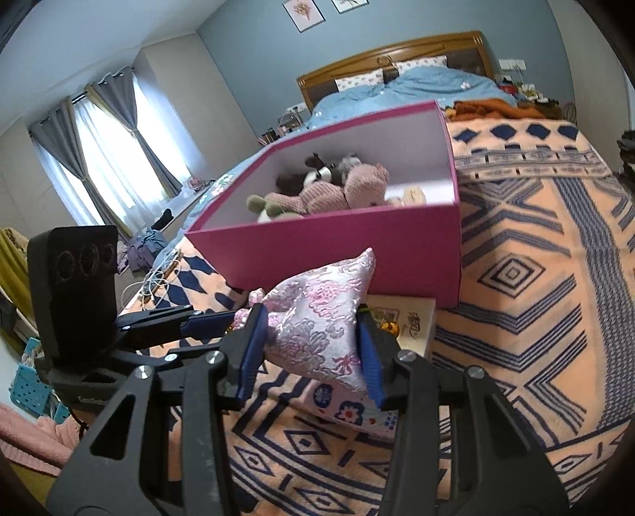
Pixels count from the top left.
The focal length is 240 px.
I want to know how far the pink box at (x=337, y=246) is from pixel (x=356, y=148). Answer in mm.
roughly 241 millimeters
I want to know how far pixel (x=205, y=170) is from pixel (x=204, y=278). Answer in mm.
roughly 2453 millimeters
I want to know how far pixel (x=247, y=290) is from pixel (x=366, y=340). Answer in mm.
roughly 248 millimeters
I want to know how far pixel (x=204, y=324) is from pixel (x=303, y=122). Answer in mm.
roughly 2599 millimeters
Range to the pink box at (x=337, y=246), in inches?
roughly 6.9 inches
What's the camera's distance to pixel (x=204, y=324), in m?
roughly 0.151 meters
